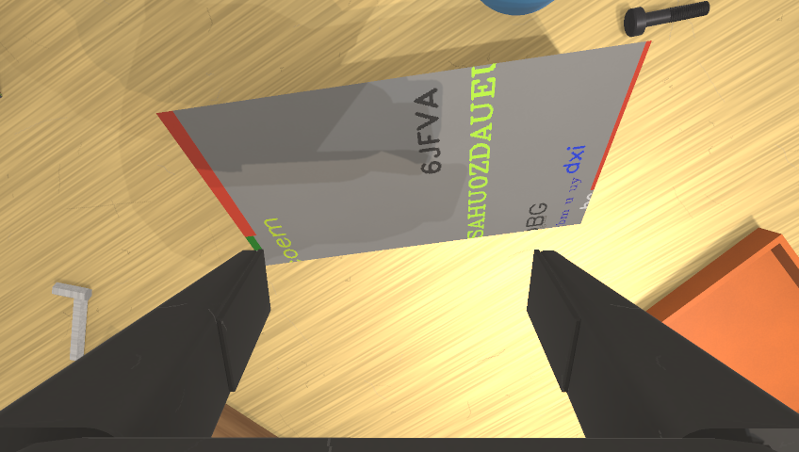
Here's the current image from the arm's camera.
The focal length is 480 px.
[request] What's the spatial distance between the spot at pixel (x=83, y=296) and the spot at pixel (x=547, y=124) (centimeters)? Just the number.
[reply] 23
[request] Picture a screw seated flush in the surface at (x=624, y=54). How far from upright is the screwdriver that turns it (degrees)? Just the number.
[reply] 45
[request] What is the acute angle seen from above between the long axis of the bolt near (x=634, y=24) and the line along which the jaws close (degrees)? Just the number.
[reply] 11
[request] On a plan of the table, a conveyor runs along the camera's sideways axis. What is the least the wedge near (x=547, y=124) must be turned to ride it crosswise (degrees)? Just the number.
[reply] 79
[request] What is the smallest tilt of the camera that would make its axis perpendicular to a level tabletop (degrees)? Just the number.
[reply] 12
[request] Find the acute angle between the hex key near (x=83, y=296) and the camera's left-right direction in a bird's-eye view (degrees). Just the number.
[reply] 78
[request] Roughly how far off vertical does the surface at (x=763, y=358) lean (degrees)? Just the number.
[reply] 90
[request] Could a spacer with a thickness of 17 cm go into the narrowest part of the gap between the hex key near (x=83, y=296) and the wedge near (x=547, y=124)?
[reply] no
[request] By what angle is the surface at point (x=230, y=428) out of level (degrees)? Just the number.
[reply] 90
